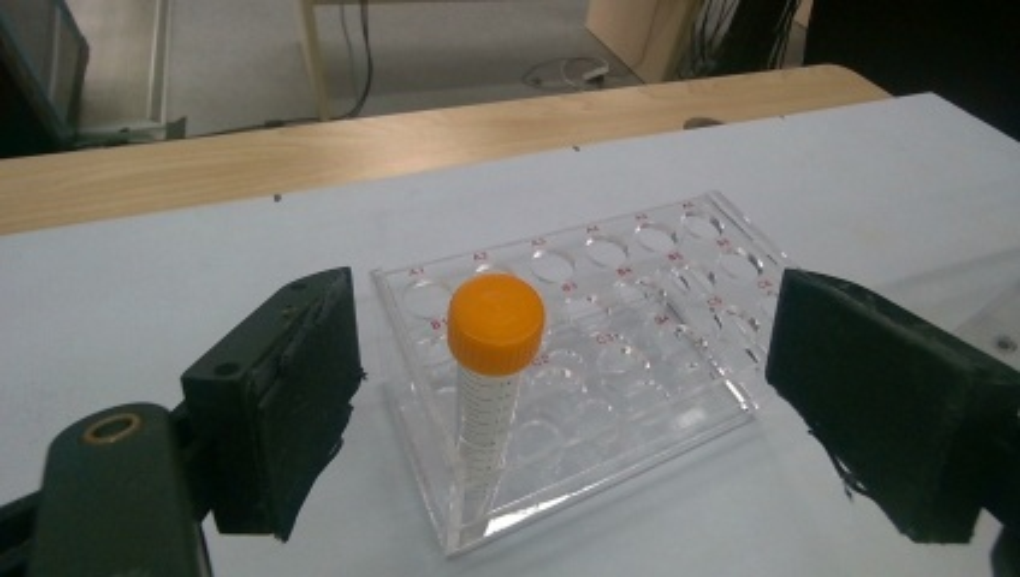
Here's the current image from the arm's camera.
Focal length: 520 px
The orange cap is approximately 0.020 meters in width.
